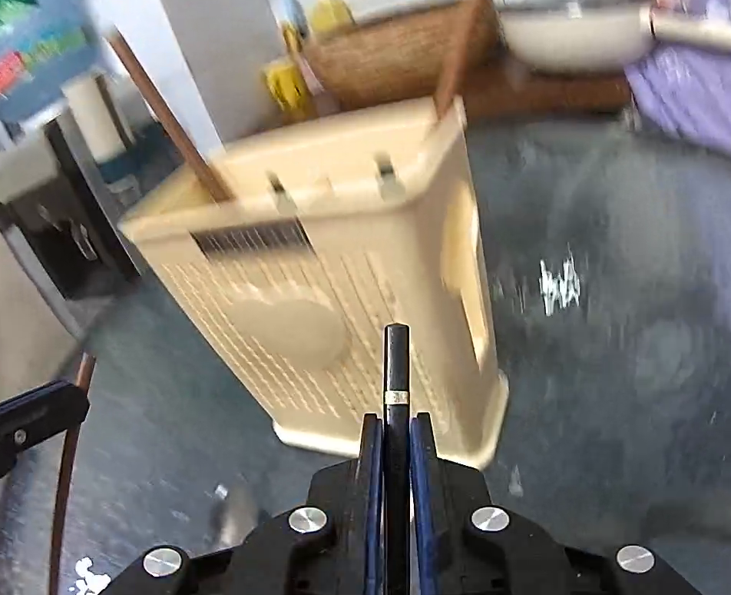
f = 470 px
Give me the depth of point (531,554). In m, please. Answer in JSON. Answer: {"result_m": 0.063}
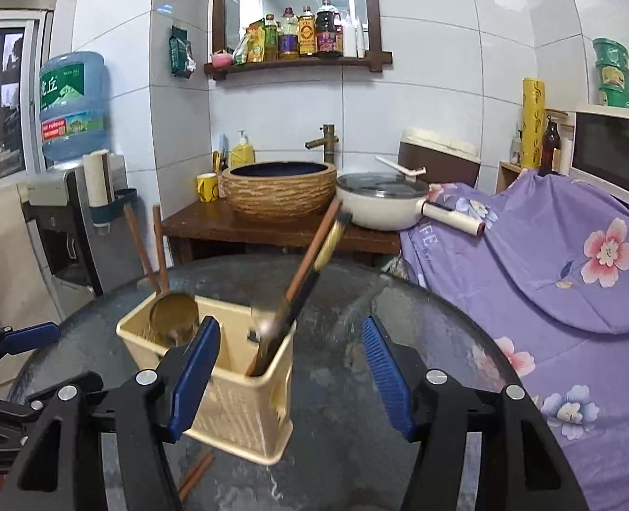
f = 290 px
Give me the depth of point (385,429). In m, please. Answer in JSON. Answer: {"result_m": 0.280}
